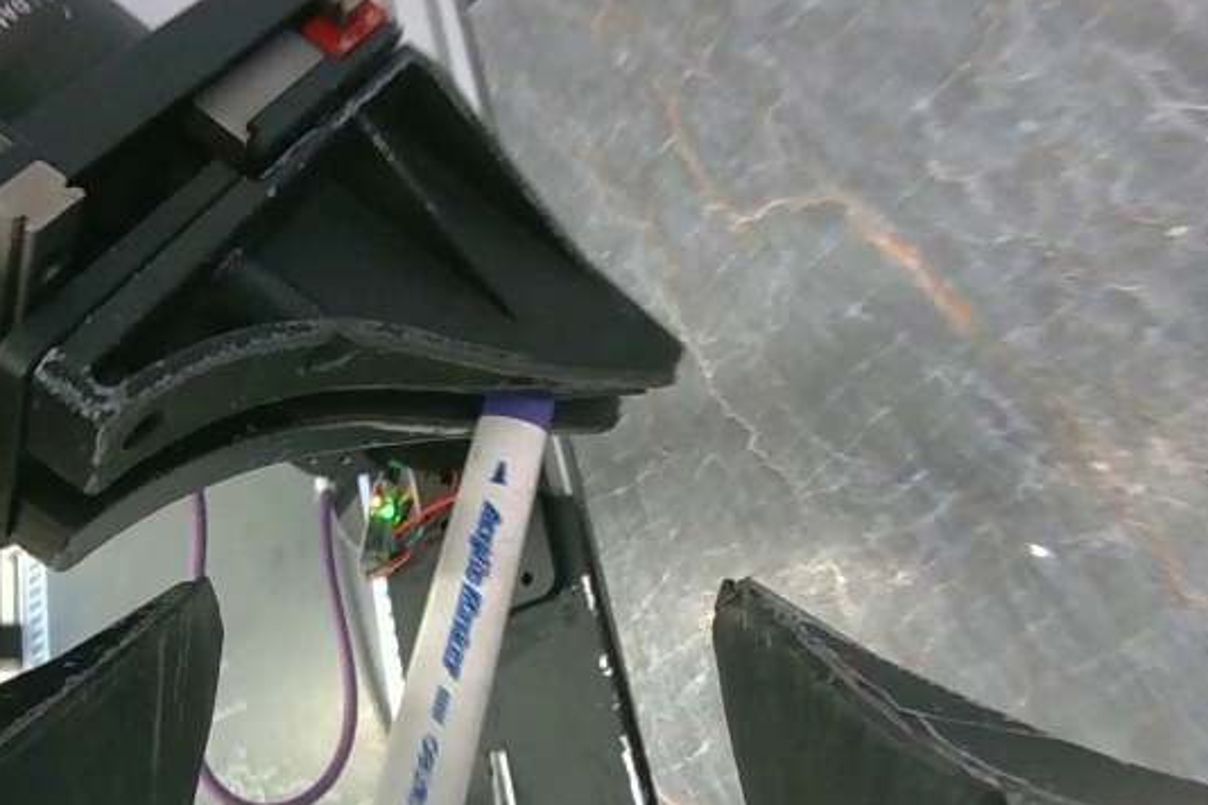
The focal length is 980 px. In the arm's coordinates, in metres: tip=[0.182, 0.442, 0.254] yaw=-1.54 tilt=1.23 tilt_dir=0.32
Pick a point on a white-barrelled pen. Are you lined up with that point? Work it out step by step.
White-barrelled pen: pixel (451, 690)
Spot straight below the gripper: (913, 672)
Gap right in the image: about -0.006 m
Gap up in the image: about -0.014 m
Image right, in the arm's axes = (cos(yaw), sin(yaw)) = (cos(-1.54), sin(-1.54)) = (0.031, -1.000)
Image up, in the arm's axes = (-sin(yaw), cos(yaw)) = (1.000, 0.031)
Move = gap right * image right + gap up * image up = -0.006 * (0.031, -1.000) + (-0.014) * (1.000, 0.031) = (-0.014, 0.006) m
Goal = tip + move = (0.182, 0.442) + (-0.014, 0.006) = (0.168, 0.448) m
Distance to move = sqrt((-0.014)^2 + 0.006^2) = 0.015 m
Lined up (within 0.02 m)? 0.015 < 0.02, so yes
